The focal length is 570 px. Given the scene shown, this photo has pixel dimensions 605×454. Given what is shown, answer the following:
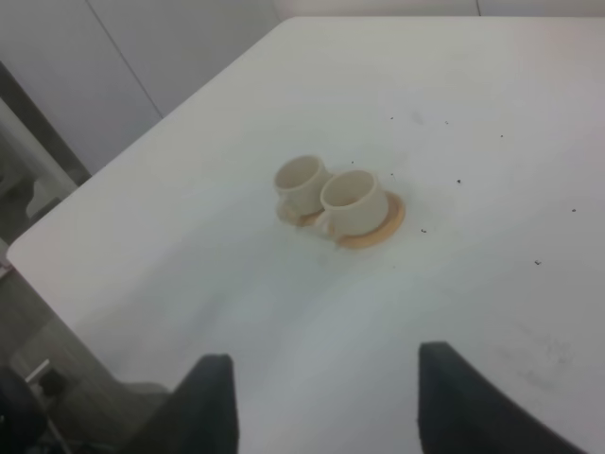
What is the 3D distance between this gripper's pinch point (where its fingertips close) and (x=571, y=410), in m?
0.047

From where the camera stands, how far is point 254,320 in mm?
510

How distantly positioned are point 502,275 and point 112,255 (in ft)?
1.519

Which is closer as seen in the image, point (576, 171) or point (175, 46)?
point (576, 171)

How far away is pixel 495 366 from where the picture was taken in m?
0.382

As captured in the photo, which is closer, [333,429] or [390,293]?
[333,429]

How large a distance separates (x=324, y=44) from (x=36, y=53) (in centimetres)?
128.7

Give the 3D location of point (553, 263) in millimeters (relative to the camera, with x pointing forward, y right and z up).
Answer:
(427, 187, -24)

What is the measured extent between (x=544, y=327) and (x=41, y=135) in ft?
7.090

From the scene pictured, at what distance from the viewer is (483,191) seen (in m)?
0.515

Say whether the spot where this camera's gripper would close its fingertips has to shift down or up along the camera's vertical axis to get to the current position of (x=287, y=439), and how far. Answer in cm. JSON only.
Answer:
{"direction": "down", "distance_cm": 11.7}

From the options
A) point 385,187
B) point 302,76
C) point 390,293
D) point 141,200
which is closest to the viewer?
point 390,293

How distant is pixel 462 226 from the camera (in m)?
0.493

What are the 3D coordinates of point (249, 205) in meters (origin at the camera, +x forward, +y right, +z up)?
(0.658, -0.060, 0.029)

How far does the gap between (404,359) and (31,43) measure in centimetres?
180.0

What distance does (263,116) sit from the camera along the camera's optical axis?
824 millimetres

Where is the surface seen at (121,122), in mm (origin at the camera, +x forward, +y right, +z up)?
(1911, -599, 361)

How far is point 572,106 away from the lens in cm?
55.5

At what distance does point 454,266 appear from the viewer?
46.3cm

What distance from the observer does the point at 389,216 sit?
20.51 inches

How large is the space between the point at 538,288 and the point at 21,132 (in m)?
2.156

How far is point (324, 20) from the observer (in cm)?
101.6

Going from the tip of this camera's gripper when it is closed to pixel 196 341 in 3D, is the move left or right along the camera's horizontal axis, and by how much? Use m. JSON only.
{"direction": "left", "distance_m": 0.100}

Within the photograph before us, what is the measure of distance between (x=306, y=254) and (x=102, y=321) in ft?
0.761

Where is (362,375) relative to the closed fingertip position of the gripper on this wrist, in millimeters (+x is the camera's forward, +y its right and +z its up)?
(300, 40, -76)

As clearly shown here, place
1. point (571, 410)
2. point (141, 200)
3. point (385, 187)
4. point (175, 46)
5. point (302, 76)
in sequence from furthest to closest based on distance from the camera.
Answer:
1. point (175, 46)
2. point (302, 76)
3. point (141, 200)
4. point (385, 187)
5. point (571, 410)

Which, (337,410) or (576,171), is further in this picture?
(576,171)
